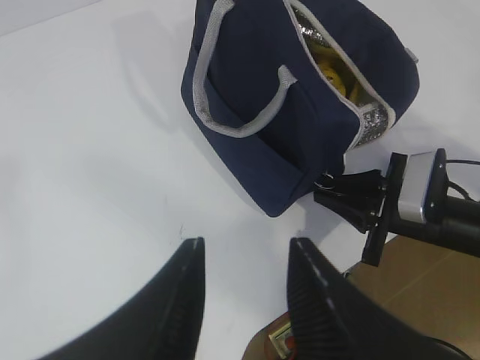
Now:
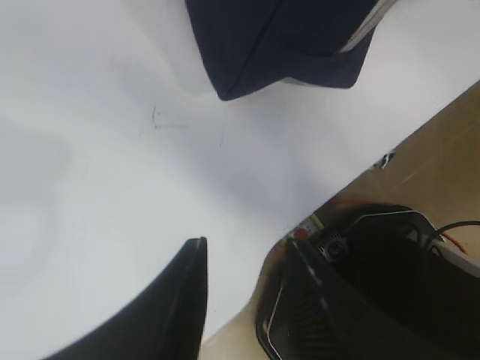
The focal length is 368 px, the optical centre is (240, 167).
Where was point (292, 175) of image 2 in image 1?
[273, 258]
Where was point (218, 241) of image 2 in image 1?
[213, 302]
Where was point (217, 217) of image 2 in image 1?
[214, 283]
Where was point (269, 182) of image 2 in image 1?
[256, 261]
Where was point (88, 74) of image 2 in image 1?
[139, 168]
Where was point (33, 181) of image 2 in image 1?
[85, 239]
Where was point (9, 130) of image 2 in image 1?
[76, 200]
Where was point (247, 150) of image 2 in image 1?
[243, 235]
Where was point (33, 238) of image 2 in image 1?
[76, 282]
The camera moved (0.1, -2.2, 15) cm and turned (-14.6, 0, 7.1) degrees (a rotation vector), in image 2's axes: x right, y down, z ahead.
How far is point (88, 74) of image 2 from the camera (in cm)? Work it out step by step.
Same point in image 1: (139, 168)
Lens distortion: small
With the camera's turn undone = (139, 168) rotated by (14.6, 0, -7.1) degrees = (131, 86)
Disparity in x = 131 - 88 = 43 px
Pixels from centre = 131 - 240 = -109 px
Depth = (focal length × move right - pixels from centre × move ahead) / disparity = (368 × 0.1 - (-109) × 15) / 43 = (36.8 - (-1635)) / 43 = 1671.8 / 43 = 38.9 cm
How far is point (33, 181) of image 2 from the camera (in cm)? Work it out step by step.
Same point in image 1: (85, 239)
Lens distortion: small
With the camera's turn undone = (85, 239) rotated by (14.6, 0, -7.1) degrees = (93, 163)
Disparity in x = 93 - 33 = 60 px
Pixels from centre = 93 - 240 = -147 px
Depth = (focal length × move right - pixels from centre × move ahead) / disparity = (368 × 0.1 - (-147) × 15) / 60 = (36.8 - (-2205)) / 60 = 2241.8 / 60 = 37.4 cm
